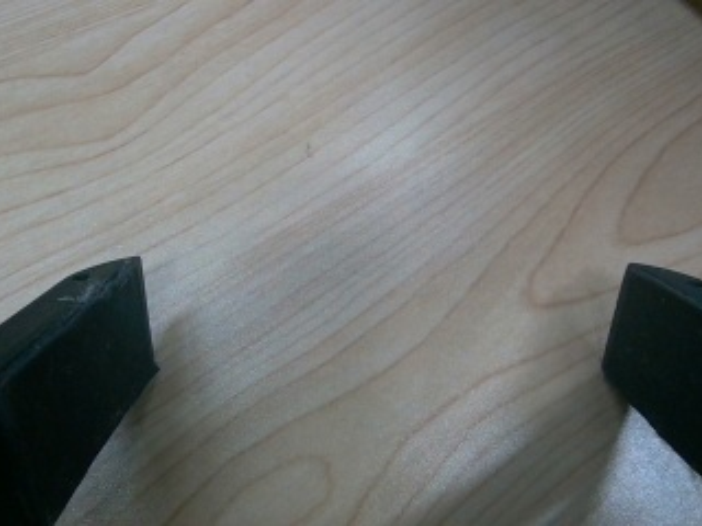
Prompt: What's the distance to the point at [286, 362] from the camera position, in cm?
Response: 9.7cm

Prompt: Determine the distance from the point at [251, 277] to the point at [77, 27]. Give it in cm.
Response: 9.7cm

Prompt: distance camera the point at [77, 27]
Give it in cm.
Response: 13.5cm

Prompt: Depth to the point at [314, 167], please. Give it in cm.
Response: 11.7cm

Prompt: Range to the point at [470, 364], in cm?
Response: 9.8cm

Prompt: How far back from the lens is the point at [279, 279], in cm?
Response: 10.4cm

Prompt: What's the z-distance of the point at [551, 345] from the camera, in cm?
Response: 10.0cm

